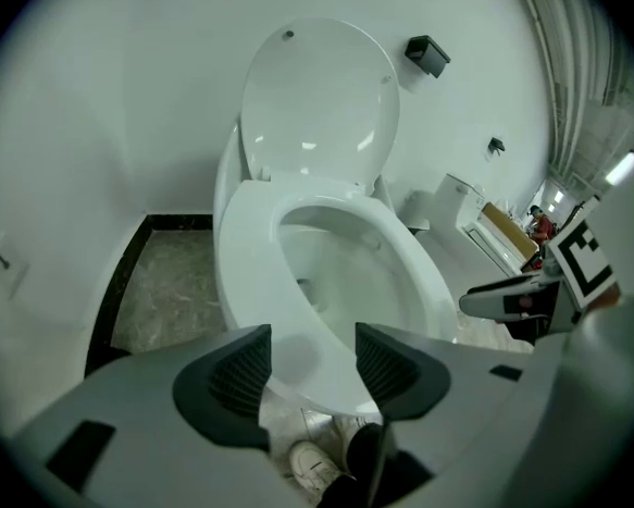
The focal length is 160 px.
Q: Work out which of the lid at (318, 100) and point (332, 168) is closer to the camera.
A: Comparing the lid at (318, 100) and point (332, 168), the smaller distance from the camera belongs to the lid at (318, 100).
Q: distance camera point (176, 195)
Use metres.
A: The estimated depth of point (176, 195) from the camera is 0.556 m.
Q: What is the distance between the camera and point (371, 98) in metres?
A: Point (371, 98) has a depth from the camera of 0.282 m.
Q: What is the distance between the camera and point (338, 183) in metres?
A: Measured from the camera, point (338, 183) is 0.370 m away.
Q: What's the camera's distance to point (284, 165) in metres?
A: In this image, the depth of point (284, 165) is roughly 0.317 m.
